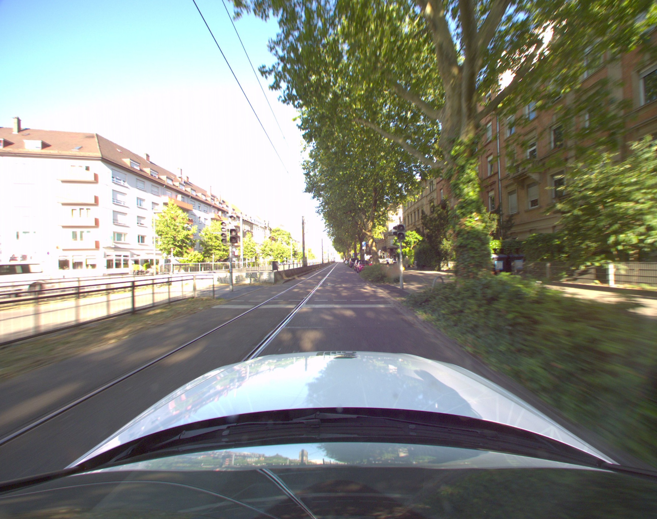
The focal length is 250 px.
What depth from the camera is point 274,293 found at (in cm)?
1078

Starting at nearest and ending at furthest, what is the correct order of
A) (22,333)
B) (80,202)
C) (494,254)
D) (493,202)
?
(22,333) < (494,254) < (493,202) < (80,202)

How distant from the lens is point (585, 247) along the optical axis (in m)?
10.0

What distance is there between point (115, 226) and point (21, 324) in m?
37.9

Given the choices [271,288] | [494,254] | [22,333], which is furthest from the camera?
[494,254]

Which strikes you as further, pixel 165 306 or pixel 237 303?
pixel 237 303

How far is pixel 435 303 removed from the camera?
597 cm

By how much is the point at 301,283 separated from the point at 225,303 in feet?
24.7

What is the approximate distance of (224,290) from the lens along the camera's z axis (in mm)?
11748

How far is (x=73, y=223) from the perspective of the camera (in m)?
30.8

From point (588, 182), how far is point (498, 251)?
28.0 feet

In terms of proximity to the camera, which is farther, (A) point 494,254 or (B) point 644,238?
(A) point 494,254

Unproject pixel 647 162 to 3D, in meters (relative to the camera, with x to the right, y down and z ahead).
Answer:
(10.16, -3.05, 7.94)

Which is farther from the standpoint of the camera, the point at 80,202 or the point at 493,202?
the point at 80,202

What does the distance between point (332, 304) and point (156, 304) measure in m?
5.30

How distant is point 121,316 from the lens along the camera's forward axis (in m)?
5.76

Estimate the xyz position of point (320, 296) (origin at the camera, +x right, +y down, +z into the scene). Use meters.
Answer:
(-0.51, 1.47, 9.53)

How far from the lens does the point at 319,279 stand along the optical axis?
19.5m

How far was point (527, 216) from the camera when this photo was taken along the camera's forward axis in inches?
792

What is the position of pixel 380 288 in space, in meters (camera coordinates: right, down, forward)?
(2.38, 1.48, 12.38)

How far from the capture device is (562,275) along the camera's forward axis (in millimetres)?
11122

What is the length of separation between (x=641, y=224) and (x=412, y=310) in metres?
8.36

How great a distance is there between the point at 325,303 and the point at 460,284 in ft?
12.7
